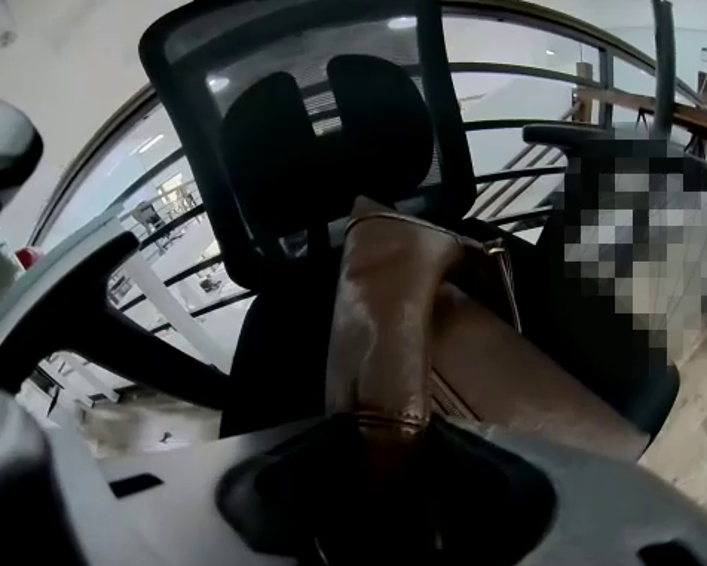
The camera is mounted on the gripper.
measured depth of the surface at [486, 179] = 64.2 cm.
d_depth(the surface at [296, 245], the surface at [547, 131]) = 18.6 cm.
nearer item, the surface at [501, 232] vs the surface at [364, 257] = The surface at [364, 257].
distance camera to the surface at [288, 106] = 29.0 cm.
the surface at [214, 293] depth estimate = 83.6 cm.
